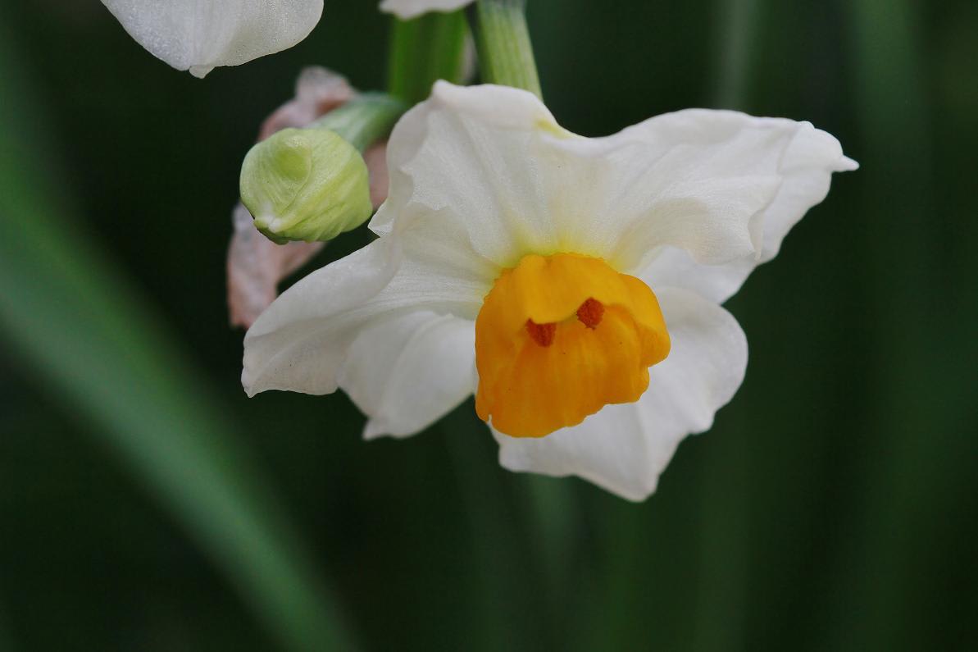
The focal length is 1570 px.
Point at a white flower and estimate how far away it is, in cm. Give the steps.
Position in the image: (551, 278)
Edge pixels: (247, 367), (854, 166)
Size in the image = sqrt((854 - 247)**2 + (367 - 166)**2) = 639 px
Actual size ~ 4.1 cm
Distance from the camera = focal length * actual size / size in the image = 1570 * 4.1 / 639 = 10.1 cm
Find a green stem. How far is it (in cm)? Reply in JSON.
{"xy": [364, 119], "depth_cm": 10.2}
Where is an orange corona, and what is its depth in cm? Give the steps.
Position in the image: (563, 344)
Edge pixels: (475, 397), (652, 291)
Size in the image = sqrt((652 - 475)**2 + (397 - 291)**2) = 206 px
Actual size ~ 1.3 cm
Distance from the camera = focal length * actual size / size in the image = 1570 * 1.3 / 206 = 9.9 cm
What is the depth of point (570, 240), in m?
0.101
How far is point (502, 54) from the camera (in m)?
0.098
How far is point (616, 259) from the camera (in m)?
0.103
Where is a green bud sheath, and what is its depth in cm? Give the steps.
Position in the image: (317, 173)
Edge pixels: (258, 228), (397, 101)
Size in the image = sqrt((397 - 258)**2 + (228 - 101)**2) = 188 px
Actual size ~ 1.1 cm
Distance from the camera = focal length * actual size / size in the image = 1570 * 1.1 / 188 = 9.2 cm
